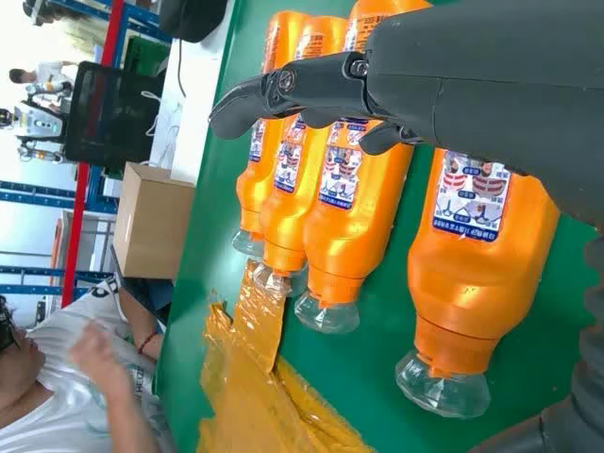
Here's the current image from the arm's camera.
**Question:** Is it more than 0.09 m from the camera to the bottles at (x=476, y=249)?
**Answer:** yep

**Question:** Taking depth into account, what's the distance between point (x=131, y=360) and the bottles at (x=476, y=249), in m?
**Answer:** approx. 0.906 m

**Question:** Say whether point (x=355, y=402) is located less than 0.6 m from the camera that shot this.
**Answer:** yep

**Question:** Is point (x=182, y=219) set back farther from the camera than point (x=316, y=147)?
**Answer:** yep

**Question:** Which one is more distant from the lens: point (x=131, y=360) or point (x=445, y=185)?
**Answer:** point (x=131, y=360)

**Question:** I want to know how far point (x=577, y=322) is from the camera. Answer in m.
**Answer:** approx. 0.240 m

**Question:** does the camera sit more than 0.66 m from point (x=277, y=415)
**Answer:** nope

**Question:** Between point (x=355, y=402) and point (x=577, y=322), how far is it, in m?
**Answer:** approx. 0.221 m

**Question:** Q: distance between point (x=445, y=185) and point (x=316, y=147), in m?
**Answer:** approx. 0.179 m

